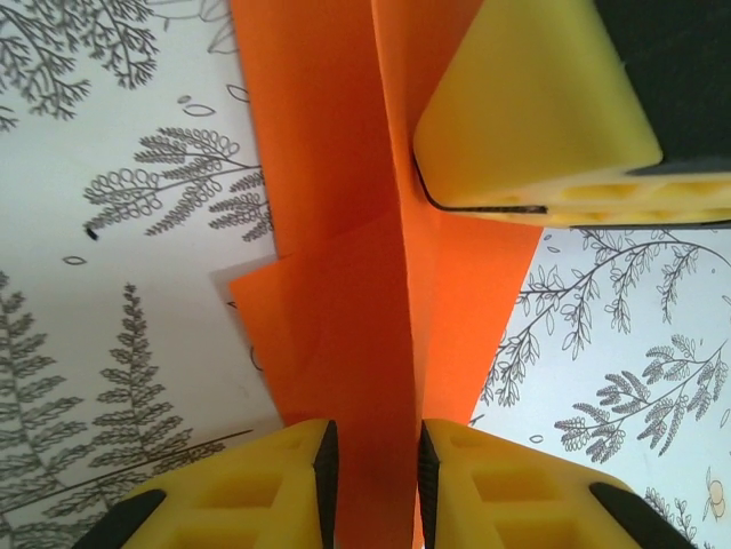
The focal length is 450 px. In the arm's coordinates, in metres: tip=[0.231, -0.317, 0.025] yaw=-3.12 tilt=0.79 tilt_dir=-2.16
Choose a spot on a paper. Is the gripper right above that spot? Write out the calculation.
Paper: at (344, 172)
Where the gripper would land: (377, 438)
Offset right in the picture ≈ -0.009 m
Offset up in the picture ≈ 0.056 m
Picture right, in the arm's axes = (cos(yaw), sin(yaw)) = (cos(-3.12), sin(-3.12)) = (-1.000, -0.022)
Picture up, in the arm's axes = (-sin(yaw), cos(yaw)) = (0.022, -1.000)
Move = offset right × picture right + offset up × picture up = -0.009 × (-1.000, -0.022) + 0.056 × (0.022, -1.000) = (0.010, -0.056) m
New position = tip + move = (0.231, -0.317) + (0.010, -0.056) = (0.241, -0.373) m
Length of the move = √(0.010² + (-0.056)²) = 0.057 m
Lined up (within 0.02 m)? 0.057 ≥ 0.02, so no
